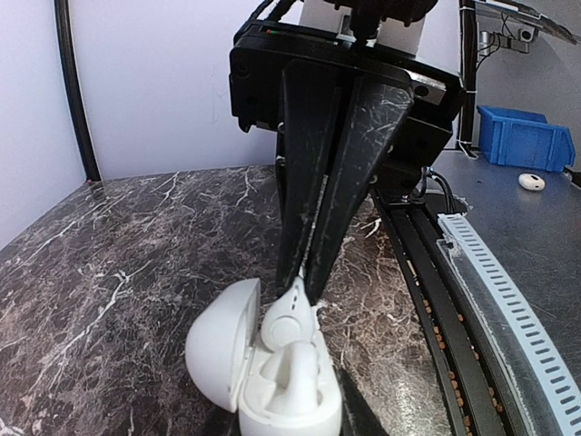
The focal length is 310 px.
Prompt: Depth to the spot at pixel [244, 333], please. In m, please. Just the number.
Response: 0.084

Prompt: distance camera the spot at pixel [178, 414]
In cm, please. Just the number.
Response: 19.7

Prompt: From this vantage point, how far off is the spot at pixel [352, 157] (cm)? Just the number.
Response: 9.3

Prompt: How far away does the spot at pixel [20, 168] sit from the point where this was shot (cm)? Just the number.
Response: 52.8

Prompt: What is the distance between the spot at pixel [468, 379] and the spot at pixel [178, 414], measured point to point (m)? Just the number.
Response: 0.228

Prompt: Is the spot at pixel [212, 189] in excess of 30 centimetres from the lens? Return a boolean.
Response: true

